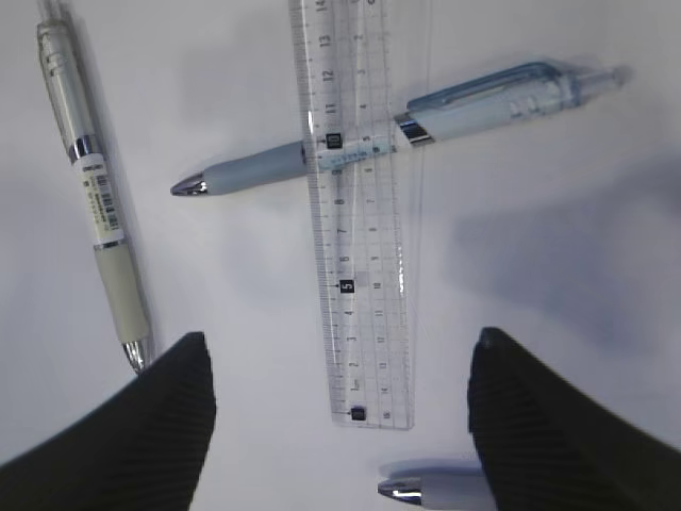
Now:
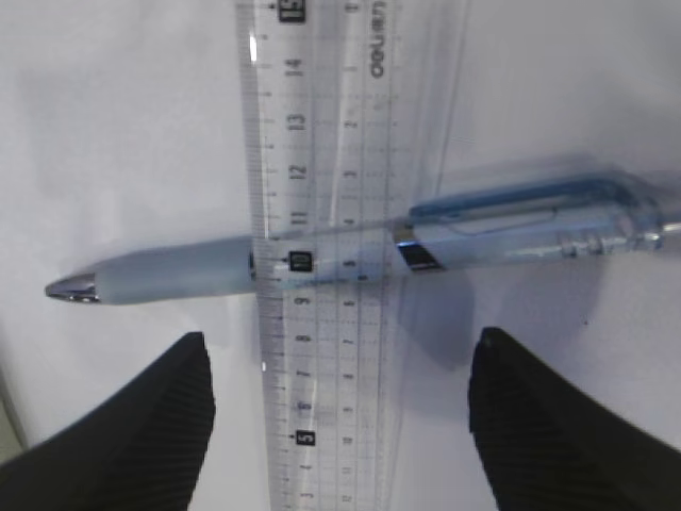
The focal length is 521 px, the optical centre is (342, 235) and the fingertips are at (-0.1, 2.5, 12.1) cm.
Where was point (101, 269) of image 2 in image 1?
[208, 170]
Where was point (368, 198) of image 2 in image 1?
[374, 88]
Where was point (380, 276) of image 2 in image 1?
[388, 145]
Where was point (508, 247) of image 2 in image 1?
[475, 117]
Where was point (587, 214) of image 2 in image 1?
[526, 86]
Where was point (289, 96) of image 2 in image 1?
[320, 24]
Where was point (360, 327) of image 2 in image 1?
[377, 188]
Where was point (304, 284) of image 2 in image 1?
[337, 159]
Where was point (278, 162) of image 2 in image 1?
[315, 70]
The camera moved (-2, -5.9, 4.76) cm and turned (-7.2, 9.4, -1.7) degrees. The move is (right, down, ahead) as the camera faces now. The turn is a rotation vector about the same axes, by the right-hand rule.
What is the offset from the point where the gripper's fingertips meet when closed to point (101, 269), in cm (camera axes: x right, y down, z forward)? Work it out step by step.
Same point in image 1: (208, 170)
Lens distortion: small
Without the rotation = (208, 170) rotated by (7.2, -9.4, 1.7) degrees = (110, 90)
Disparity in y = 90 - 269 = -179 px
Pixels from centre = 90 - 235 = -145 px
Depth = (focal length * move down - pixels from centre * move ahead) / disparity = (521 * (-5.9) - (-145) * 4.76) / (-179) = (-3073.9 - (-690.2)) / (-179) = -2383.7 / (-179) = 13.3 cm
Right of the camera = (x - centre x) * depth / focal length = (101 - 342) * 13.3 / 521 = -6.2 cm
Down from the camera = (y - centre y) * depth / focal length = (269 - 235) * 13.3 / 521 = 0.9 cm
From the fingertips = (right, down, depth) - fingertips = (-6.2, 0.9, 13.3) - (-0.1, 2.5, 12.1) = (-6.1, -1.6, 1.2) cm
Would closing now pinch that exact spot? no
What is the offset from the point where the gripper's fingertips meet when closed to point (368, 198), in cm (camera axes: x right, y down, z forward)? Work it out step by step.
Same point in image 1: (374, 88)
Lens distortion: small
Without the rotation = (374, 88) rotated by (7.2, -9.4, 1.7) degrees = (293, 13)
Disparity in y = 13 - 198 = -185 px
Pixels from centre = 13 - 235 = -222 px
Depth = (focal length * move down - pixels from centre * move ahead) / disparity = (521 * (-5.9) - (-222) * 4.76) / (-185) = (-3073.9 - (-1056.72)) / (-185) = -2017.18 / (-185) = 10.9 cm
Right of the camera = (x - centre x) * depth / focal length = (368 - 342) * 10.9 / 521 = 0.5 cm
Down from the camera = (y - centre y) * depth / focal length = (198 - 235) * 10.9 / 521 = -0.8 cm
From the fingertips = (right, down, depth) - fingertips = (0.5, -0.8, 10.9) - (-0.1, 2.5, 12.1) = (0.6, -3.3, -1.2) cm
Would closing now pinch that exact spot? no
